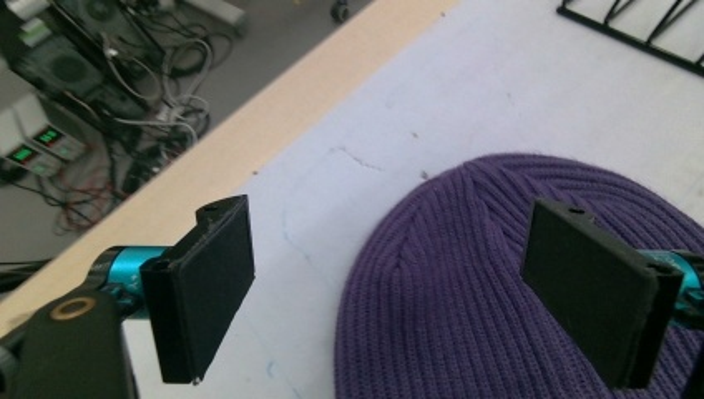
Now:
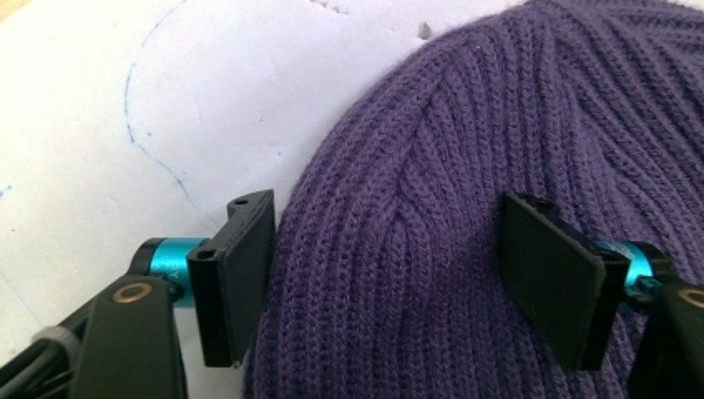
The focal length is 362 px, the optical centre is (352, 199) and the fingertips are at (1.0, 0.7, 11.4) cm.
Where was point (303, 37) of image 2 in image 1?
[363, 184]
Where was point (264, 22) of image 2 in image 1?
[345, 179]
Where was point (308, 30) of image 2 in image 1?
[365, 181]
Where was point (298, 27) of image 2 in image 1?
[361, 180]
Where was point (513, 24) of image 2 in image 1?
[453, 176]
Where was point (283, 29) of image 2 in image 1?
[354, 181]
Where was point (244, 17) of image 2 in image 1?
[336, 177]
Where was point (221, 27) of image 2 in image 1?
[327, 183]
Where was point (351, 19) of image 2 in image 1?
[386, 173]
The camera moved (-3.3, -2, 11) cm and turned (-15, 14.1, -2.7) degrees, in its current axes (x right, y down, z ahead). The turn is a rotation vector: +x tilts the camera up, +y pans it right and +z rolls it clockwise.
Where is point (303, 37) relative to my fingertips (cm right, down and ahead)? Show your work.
Same point in image 1: (363, 184)
Lens distortion: small
With the camera's turn undone = (363, 184) rotated by (15, -14.1, 2.7) degrees = (274, 82)
Parallax in y = 82 - 37 = 45 px
Pixels from centre = 82 - 199 = -117 px
Depth = (focal length * move down - pixels from centre * move ahead) / parallax = (362 * (-2) - (-117) * 11) / 45 = (-724 - (-1287)) / 45 = 563 / 45 = 12.5 cm
Right of the camera = (x - centre x) * depth / focal length = (303 - 352) * 12.5 / 362 = -1.7 cm
Down from the camera = (y - centre y) * depth / focal length = (37 - 199) * 12.5 / 362 = -5.6 cm
Offset = (right, down, depth) - fingertips = (-1.7, -5.6, 12.5) - (1.0, 0.7, 11.4) = (-2.7, -6.3, 1.1) cm
Between the fingers? no
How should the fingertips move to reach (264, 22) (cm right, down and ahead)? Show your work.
Same point in image 1: (345, 179)
Lens distortion: small
With the camera's turn undone = (345, 179) rotated by (15, -14.1, 2.7) degrees = (254, 75)
Parallax in y = 75 - 22 = 53 px
Pixels from centre = 75 - 199 = -124 px
Depth = (focal length * move down - pixels from centre * move ahead) / parallax = (362 * (-2) - (-124) * 11) / 53 = (-724 - (-1364)) / 53 = 640 / 53 = 12.1 cm
Right of the camera = (x - centre x) * depth / focal length = (264 - 352) * 12.1 / 362 = -2.9 cm
Down from the camera = (y - centre y) * depth / focal length = (22 - 199) * 12.1 / 362 = -5.9 cm
Offset = (right, down, depth) - fingertips = (-2.9, -5.9, 12.1) - (1.0, 0.7, 11.4) = (-3.9, -6.6, 0.7) cm
Between the fingers? no
